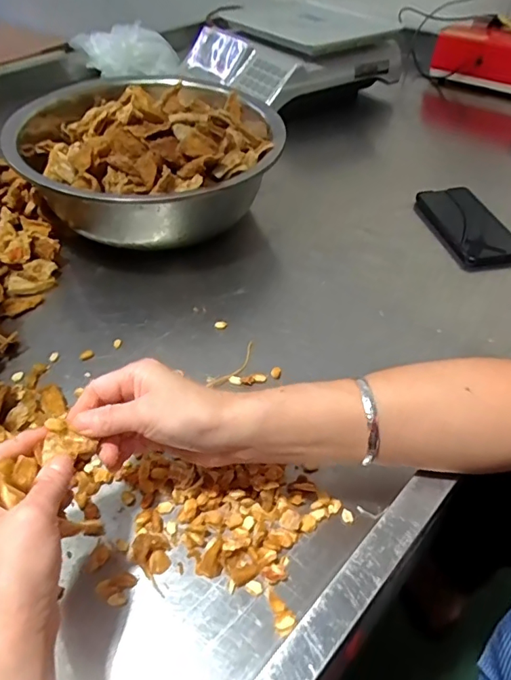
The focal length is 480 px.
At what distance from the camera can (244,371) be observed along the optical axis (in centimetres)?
47.7

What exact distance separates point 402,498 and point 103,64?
3.702 ft

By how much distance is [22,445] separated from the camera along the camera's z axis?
0.29 m

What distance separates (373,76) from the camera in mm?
930

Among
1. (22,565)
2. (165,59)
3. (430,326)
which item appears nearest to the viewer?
(22,565)

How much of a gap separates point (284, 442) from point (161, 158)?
1.247ft

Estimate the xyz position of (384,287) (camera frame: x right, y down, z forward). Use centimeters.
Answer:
(15.0, -6.1, 56.3)

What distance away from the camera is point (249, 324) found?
535 mm

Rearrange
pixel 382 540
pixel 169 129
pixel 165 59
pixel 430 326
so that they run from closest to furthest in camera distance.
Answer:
pixel 382 540
pixel 430 326
pixel 169 129
pixel 165 59

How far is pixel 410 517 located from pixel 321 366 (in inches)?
7.46

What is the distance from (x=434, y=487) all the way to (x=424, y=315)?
0.24 m

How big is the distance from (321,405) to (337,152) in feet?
2.53

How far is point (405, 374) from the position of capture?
33.0 centimetres

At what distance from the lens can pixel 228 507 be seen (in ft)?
1.20

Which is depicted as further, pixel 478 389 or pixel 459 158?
pixel 459 158

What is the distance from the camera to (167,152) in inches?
21.95

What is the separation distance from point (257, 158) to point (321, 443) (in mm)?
398

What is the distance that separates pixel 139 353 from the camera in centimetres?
49.4

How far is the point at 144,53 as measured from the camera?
105.6 cm

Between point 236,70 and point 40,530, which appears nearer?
point 40,530

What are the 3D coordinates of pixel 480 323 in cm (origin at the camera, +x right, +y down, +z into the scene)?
(23.8, -1.7, 51.1)

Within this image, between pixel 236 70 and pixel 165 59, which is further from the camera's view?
pixel 165 59

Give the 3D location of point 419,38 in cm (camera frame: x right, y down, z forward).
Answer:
(36.0, -66.2, 106.7)
